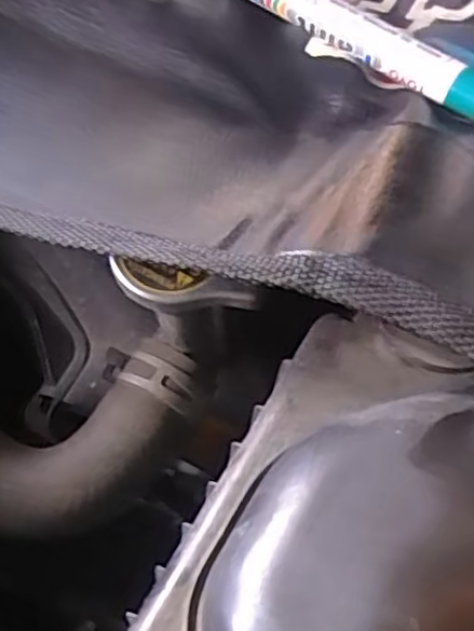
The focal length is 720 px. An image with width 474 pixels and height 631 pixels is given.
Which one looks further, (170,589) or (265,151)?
(265,151)

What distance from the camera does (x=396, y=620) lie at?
0.15 m

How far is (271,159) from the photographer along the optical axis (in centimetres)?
26.2

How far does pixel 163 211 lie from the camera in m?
0.24

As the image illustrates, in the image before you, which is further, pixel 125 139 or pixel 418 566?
pixel 125 139

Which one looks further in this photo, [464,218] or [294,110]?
[294,110]

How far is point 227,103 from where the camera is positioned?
10.92 inches

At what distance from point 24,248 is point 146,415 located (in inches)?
6.91

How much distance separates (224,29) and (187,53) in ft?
0.06

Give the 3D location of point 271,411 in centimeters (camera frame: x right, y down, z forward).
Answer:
(1.0, 3.0, 22.1)

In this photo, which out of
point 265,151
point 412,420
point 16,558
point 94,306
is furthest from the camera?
point 16,558

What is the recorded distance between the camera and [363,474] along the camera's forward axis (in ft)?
0.57

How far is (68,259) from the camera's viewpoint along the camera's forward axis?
1.337ft

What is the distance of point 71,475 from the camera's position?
0.29 meters

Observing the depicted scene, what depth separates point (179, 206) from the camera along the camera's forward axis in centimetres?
23.9

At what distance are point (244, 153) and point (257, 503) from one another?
0.13m

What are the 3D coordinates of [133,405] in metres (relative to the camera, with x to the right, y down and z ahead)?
(-0.043, 0.037, 0.296)

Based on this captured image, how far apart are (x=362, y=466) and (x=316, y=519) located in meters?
0.02

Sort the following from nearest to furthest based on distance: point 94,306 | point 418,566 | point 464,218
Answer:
1. point 418,566
2. point 464,218
3. point 94,306

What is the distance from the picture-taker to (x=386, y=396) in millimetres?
224

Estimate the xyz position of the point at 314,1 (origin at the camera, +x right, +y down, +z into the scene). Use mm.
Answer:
(28, -116, 279)

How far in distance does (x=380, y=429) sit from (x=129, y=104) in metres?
0.16

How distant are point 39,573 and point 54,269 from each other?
25.5cm
